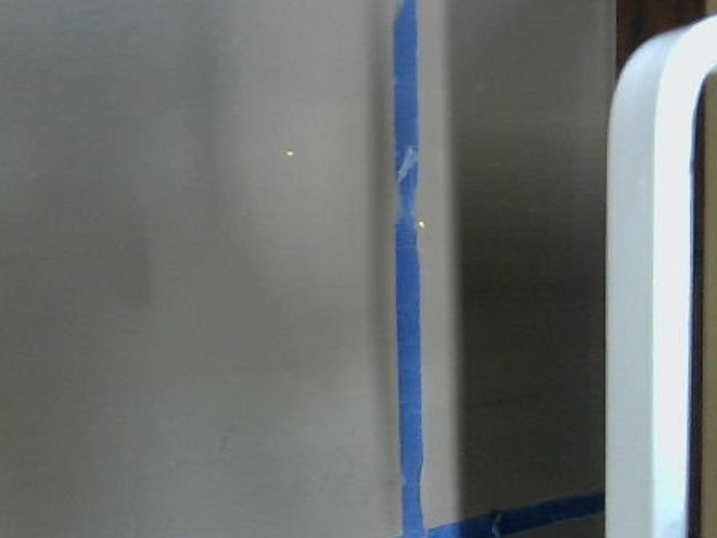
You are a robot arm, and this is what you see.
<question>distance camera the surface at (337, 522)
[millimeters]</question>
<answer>266 mm, roughly.</answer>
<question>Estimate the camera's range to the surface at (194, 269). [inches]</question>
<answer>The camera is 9.5 in from the surface at (194, 269).</answer>
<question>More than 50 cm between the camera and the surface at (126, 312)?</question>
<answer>No.</answer>
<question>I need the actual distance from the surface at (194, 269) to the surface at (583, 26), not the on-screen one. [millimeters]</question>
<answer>About 189 mm.</answer>
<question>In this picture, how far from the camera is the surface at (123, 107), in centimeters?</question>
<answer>23.1 cm, roughly.</answer>
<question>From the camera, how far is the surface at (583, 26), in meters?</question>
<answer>Somewhere near 0.307 m.</answer>
